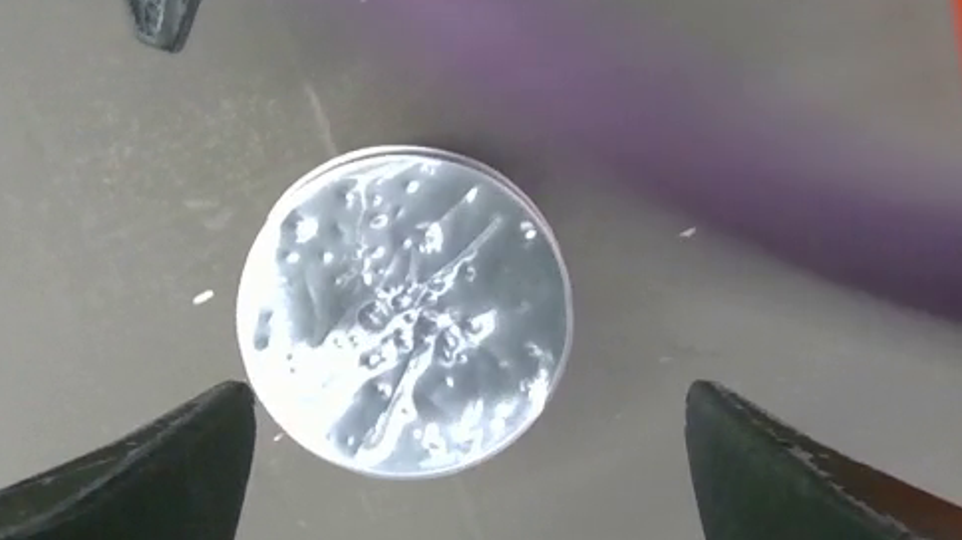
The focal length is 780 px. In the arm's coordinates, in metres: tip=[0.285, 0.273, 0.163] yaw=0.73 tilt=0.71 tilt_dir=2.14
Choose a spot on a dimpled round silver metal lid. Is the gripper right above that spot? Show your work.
Dimpled round silver metal lid: pixel (406, 300)
Where the gripper would land: (447, 344)
Error right in the picture ≈ -0.010 m
Error up in the picture ≈ 0.011 m
Picture right, in the arm's axes = (cos(yaw), sin(yaw)) = (cos(0.73), sin(0.73)) = (0.745, 0.667)
Picture up, in the arm's axes = (-sin(yaw), cos(yaw)) = (-0.667, 0.745)
Move = error right × picture right + error up × picture up = -0.010 × (0.745, 0.667) + 0.011 × (-0.667, 0.745) = (-0.015, 0.002) m
New position = tip + move = (0.285, 0.273) + (-0.015, 0.002) = (0.270, 0.275) m
Distance to move = √((-0.015)² + 0.002²) = 0.015 m
Lined up (within 0.02 m)? 0.015 < 0.02, so yes
